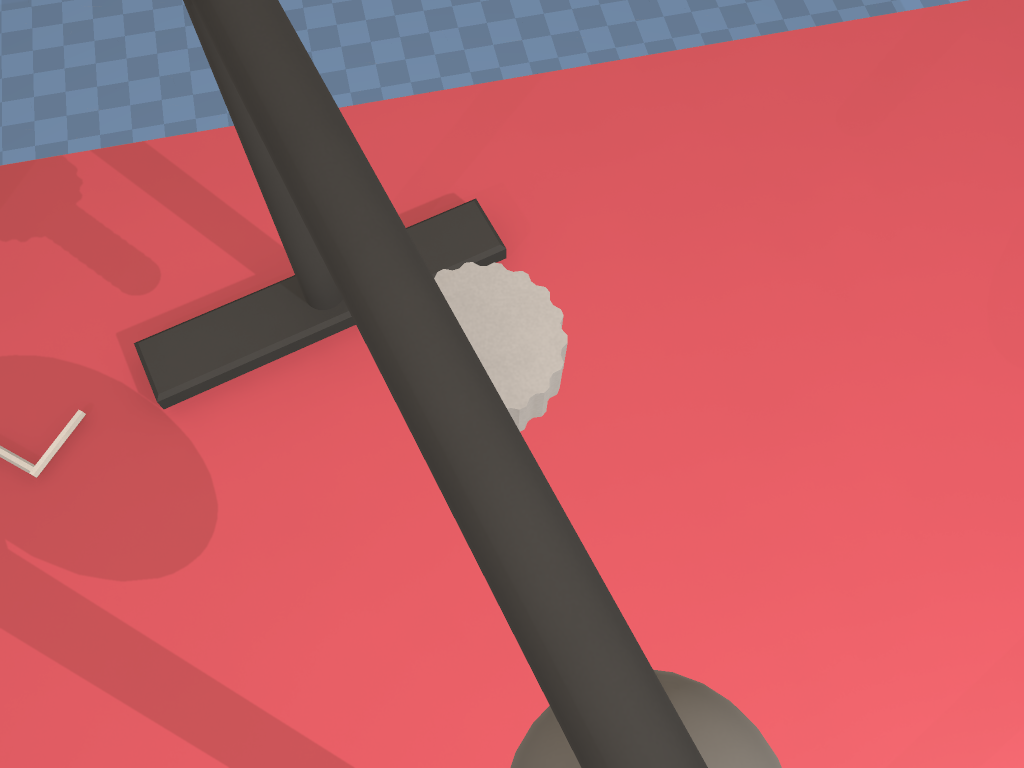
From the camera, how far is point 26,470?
35.5cm

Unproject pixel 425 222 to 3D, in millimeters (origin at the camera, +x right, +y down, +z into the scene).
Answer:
(-38, -72, 394)

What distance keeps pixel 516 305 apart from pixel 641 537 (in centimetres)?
17.9

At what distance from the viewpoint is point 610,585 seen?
1.126 ft

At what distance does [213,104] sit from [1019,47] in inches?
50.62

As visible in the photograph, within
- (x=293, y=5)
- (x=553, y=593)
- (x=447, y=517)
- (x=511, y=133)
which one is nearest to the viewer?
(x=553, y=593)

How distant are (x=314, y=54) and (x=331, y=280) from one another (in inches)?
50.54

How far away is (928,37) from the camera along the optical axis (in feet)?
1.50

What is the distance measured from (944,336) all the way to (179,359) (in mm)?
328

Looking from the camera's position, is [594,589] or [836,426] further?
[836,426]

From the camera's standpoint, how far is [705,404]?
37.4 cm

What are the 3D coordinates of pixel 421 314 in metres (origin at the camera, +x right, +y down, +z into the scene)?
(-0.016, -0.012, 0.158)

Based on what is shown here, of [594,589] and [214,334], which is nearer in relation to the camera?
[594,589]

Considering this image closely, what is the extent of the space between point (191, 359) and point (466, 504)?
25.3 centimetres

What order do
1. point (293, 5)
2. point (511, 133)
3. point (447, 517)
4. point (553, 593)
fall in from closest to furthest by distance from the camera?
point (553, 593), point (447, 517), point (511, 133), point (293, 5)

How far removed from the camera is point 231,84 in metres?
0.25

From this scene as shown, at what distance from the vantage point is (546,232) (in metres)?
0.41

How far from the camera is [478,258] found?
15.30 inches

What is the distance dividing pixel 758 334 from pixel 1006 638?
5.98 inches

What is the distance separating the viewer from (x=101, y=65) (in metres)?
1.49

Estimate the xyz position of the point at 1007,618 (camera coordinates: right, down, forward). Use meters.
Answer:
(0.190, 0.090, 0.340)

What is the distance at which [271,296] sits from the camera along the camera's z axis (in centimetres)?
37.8

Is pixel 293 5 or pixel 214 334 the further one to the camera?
pixel 293 5
